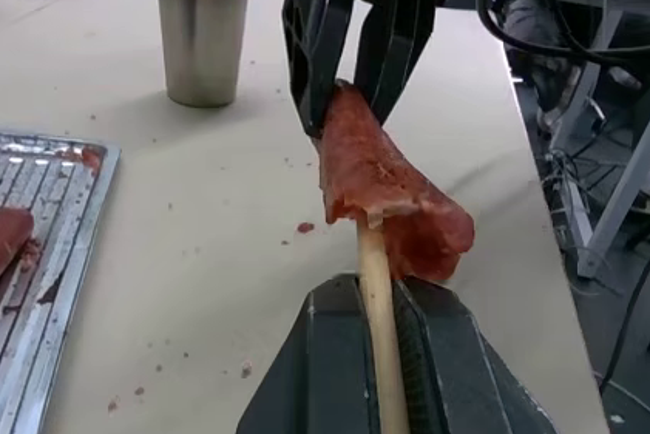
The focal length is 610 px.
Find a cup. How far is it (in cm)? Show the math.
Location: (204, 27)
Edges: (161, 30), (243, 30)
Apparent span = 243 − 161 = 82 px
True span ≈ 5.3 cm
Depth = focal length × true span / apparent span = 610 × 5.3 / 82 = 39.4 cm
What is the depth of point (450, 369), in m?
0.069
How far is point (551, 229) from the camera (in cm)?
35.2
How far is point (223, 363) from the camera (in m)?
0.230
